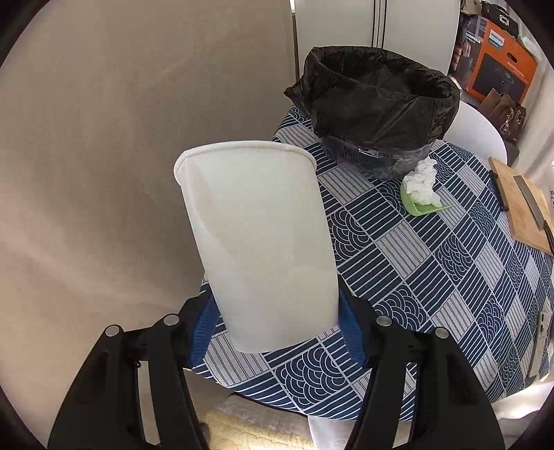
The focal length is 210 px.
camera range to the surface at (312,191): 10.2 cm.
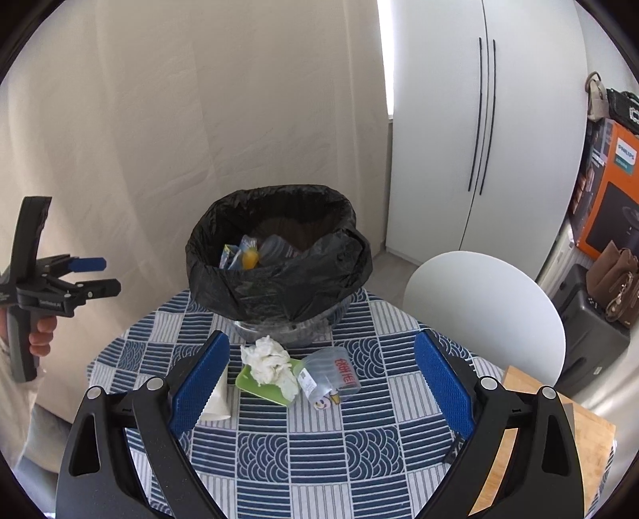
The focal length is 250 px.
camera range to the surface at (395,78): 92.8 cm.
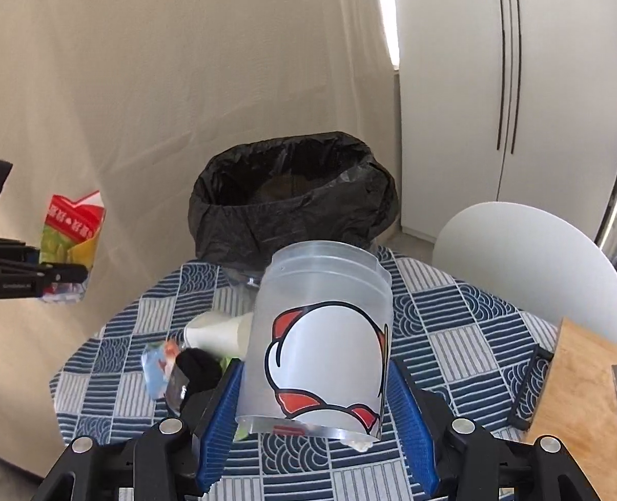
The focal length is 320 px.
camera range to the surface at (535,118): 89.3 cm.
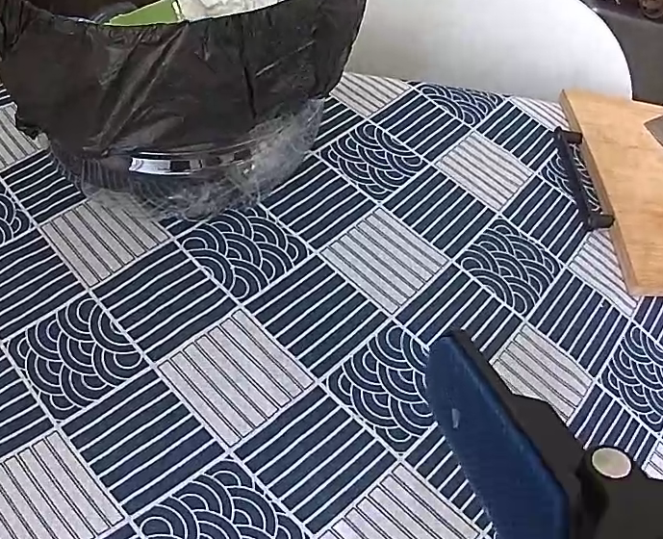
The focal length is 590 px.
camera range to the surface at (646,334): 44.6 cm.
